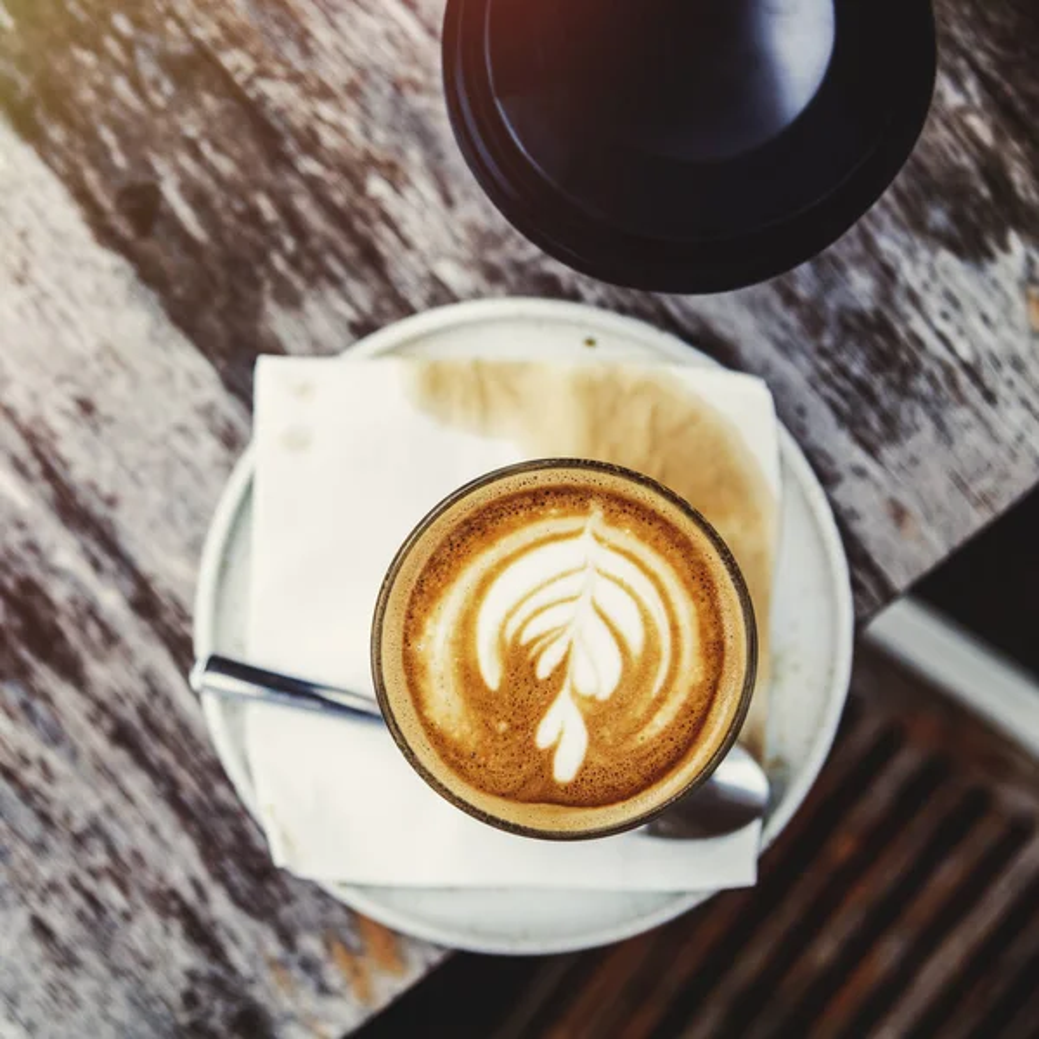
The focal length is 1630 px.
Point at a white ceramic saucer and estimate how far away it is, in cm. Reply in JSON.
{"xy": [792, 638], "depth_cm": 36.2}
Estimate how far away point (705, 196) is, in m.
0.32
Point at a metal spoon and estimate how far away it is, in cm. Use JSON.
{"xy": [679, 823], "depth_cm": 35.8}
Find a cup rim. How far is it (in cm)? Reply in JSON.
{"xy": [728, 568], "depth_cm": 33.0}
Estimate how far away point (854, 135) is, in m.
0.32
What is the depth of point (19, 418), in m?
0.37
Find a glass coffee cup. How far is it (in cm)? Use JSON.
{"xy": [563, 650], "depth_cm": 33.5}
